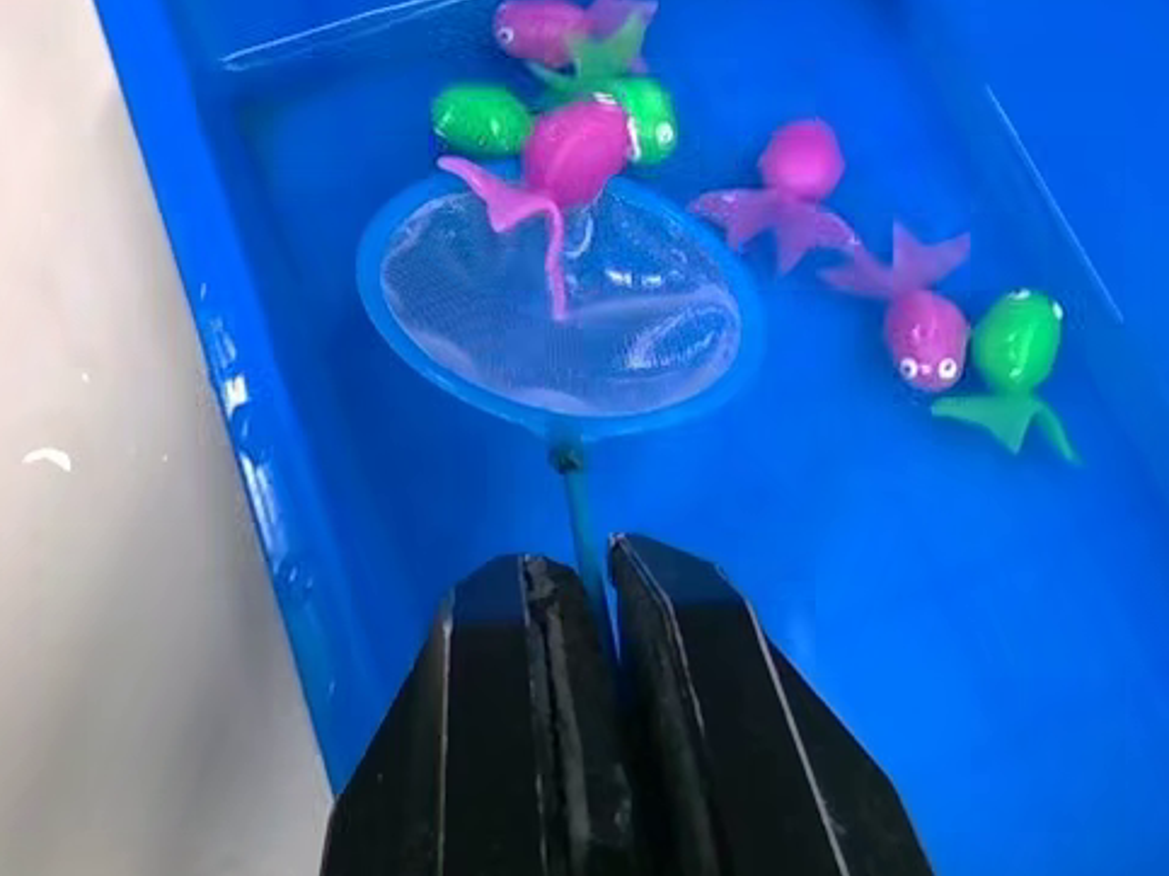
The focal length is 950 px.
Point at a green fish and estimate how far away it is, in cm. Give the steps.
Pixel: (1015, 344)
Endpoints: (1002, 441), (1062, 314)
Size in pixels = sqrt((1062 - 1002)^2 + (441 - 314)^2) = 140 px
Real size ≈ 3.0 cm
Distance from the camera = focal length * real size / size in pixels = 950 * 3.0 / 140 = 20.4 cm
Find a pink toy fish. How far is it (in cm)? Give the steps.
Pixel: (536, 30)
Endpoints: (498, 42), (656, 7)
Size in pixels = sqrt((656 - 498)^2 + (42 - 7)^2) = 162 px
Real size ≈ 4.1 cm
Distance from the camera = focal length * real size / size in pixels = 950 * 4.1 / 162 = 24.0 cm
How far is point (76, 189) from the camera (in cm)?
24.9
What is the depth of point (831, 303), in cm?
21.7
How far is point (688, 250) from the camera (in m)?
0.184
